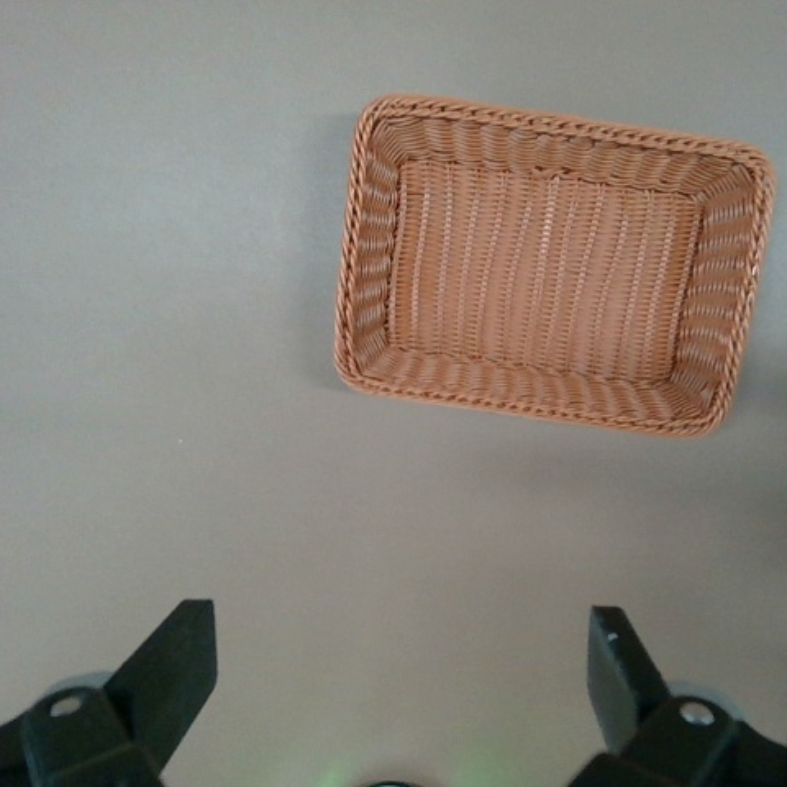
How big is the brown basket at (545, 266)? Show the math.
Physical size ~ 34.2 cm
Edge pixels: (345, 236), (754, 296)
Size in the image = sqrt((754 - 345)**2 + (296 - 236)**2) = 413 px
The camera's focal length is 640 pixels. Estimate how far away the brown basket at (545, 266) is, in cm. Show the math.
Depth = focal length * physical size / size in the image = 640 * 34.2 / 413 = 53.0 cm
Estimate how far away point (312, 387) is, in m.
0.609
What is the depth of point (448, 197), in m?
0.570
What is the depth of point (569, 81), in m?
0.551
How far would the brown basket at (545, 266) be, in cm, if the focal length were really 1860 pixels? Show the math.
Depth = focal length * physical size / size in the image = 1860 * 34.2 / 413 = 154.0 cm
